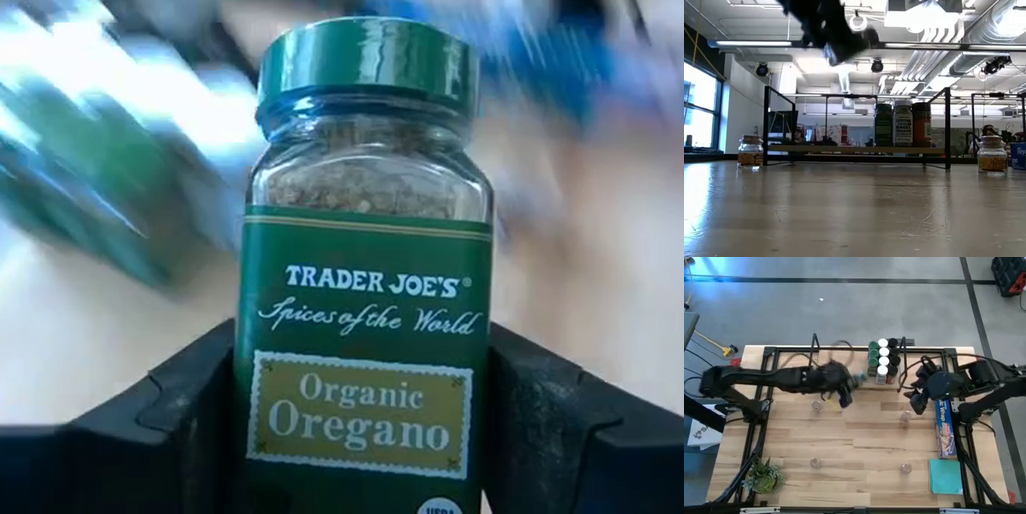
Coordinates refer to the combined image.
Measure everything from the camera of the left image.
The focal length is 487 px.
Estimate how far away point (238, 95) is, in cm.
25.2
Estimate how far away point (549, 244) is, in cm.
37.5
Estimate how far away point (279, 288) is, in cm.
7.7
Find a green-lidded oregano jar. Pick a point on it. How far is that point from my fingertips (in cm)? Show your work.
Where the fingertips would meet: pixel (342, 333), depth: about 11.0 cm
Green-lidded oregano jar: pixel (362, 259), depth: about 7.7 cm
Forward = object depth - fingertip depth = 7.7 - 11.0 = -3.3 cm
Right of the fingertips: about 0.0 cm
Down from the fingertips: about -1.7 cm
Total distance = sqrt(forward^2 + right^2 + down^2) = sqrt((-3.3)^2 + 0.0^2 + (-1.7)^2) = 3.7 cm
